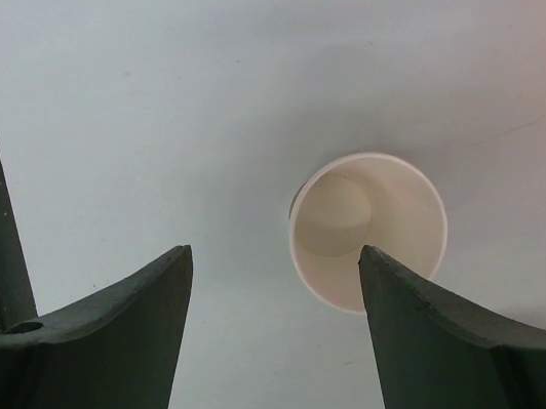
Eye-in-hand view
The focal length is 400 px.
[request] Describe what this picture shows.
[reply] An open, empty cup is on a plain pale surface, with the two dark fingers of a gripper reaching in from the bottom of the view.
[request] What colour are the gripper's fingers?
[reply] Dark grey or black
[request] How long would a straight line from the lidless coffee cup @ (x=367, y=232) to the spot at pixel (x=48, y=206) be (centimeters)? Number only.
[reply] 23.4
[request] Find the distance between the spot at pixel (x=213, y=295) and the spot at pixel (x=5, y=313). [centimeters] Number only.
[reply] 15.1
